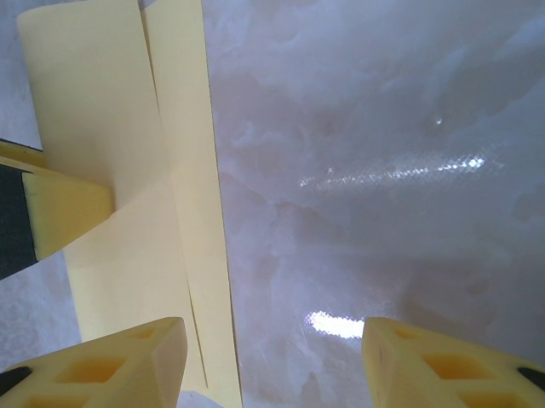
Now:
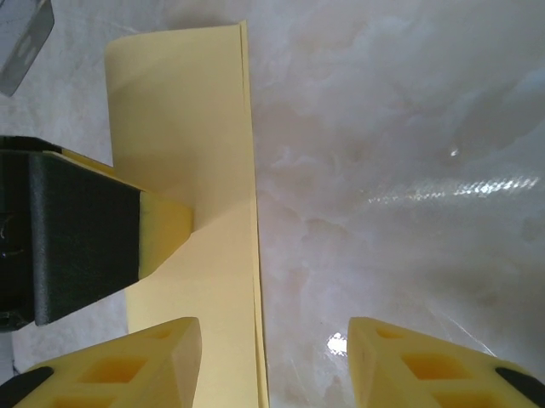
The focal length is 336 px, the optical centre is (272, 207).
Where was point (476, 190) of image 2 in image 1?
[463, 164]
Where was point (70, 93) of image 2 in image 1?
[9, 69]
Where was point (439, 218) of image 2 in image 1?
[422, 198]
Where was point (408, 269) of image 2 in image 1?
[387, 255]
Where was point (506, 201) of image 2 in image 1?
[498, 176]
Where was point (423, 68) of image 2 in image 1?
[402, 22]
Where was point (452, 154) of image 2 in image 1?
[437, 122]
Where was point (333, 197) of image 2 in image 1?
[303, 177]
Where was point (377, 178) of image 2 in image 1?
[352, 153]
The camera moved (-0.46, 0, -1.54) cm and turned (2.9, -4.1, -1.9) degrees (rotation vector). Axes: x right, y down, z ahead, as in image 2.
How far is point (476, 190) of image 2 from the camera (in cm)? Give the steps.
Match in image 1: (463, 164)
Lens distortion: small
Corrected for the turn = (463, 164) rotated by (-2.9, 4.1, 1.9) degrees = (496, 187)
Disparity in x = 496 − 476 = 20 px
Pixels from centre = 496 − 272 = 224 px
Depth = (focal length × move right − pixels from centre × move ahead) / disparity = (336 × (-0.46) − 224 × (-1.54)) / 20 = (-154.56 − (-344.96)) / 20 = 190.4 / 20 = 9.5 cm
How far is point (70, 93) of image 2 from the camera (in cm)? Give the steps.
Match in image 1: (9, 69)
Lens distortion: small
Corrected for the turn = (9, 69) rotated by (-2.9, 4.1, 1.9) degrees = (54, 87)
Disparity in x = 54 − 70 = -16 px
Pixels from centre = 54 − 272 = -218 px
Depth = (focal length × move right − pixels from centre × move ahead) / disparity = (336 × (-0.46) − (-218) × (-1.54)) / (-16) = (-154.56 − 335.72) / (-16) = -490.28 / (-16) = 30.6 cm
